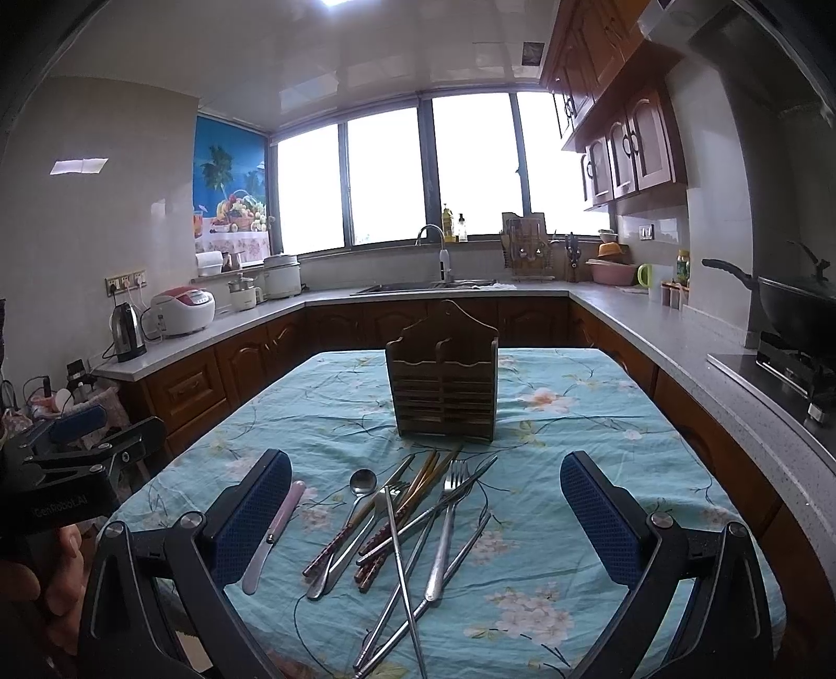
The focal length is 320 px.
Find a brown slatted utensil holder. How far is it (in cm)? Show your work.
Pixel: (442, 361)
Opposite edges: (440, 434), (442, 301)
Apparent span = sqrt((442 - 440)^2 + (434 - 301)^2) = 133 px
True span: about 19.3 cm
Depth = focal length * true span / apparent span = 320 * 19.3 / 133 = 46.4 cm
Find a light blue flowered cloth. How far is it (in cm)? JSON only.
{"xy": [532, 595], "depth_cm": 20.0}
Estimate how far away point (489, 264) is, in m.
2.04
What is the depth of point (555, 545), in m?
0.25
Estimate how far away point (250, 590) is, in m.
0.20
